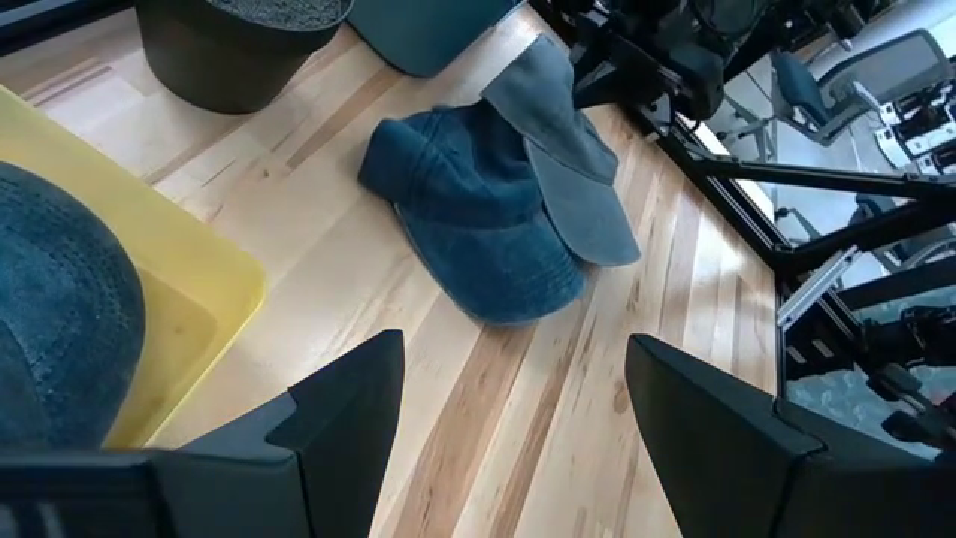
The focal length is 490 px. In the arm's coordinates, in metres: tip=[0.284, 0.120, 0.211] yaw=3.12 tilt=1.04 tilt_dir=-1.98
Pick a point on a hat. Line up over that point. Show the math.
Hat: at (445, 165)
Going straight down, the gripper lands at: (287, 488)
Gap right in the picture ≈ 0.048 m
Gap up in the picture ≈ 0.210 m
Picture right, in the arm's axes = (cos(yaw), sin(yaw)) = (cos(3.12), sin(3.12)) = (-1.000, 0.022)
Picture up, in the arm's axes = (-sin(yaw), cos(yaw)) = (-0.022, -1.000)
Move = gap right · picture right + gap up · picture up = 0.048 · (-1.000, 0.022) + 0.210 · (-0.022, -1.000) = (-0.053, -0.209) m
Target = tip + move = (0.284, 0.120) + (-0.053, -0.209) = (0.231, -0.089) m
Distance to move = √((-0.053)² + (-0.209)²) = 0.216 m
Lined up already (within 0.02 m)? 0.216 ≥ 0.02, so no
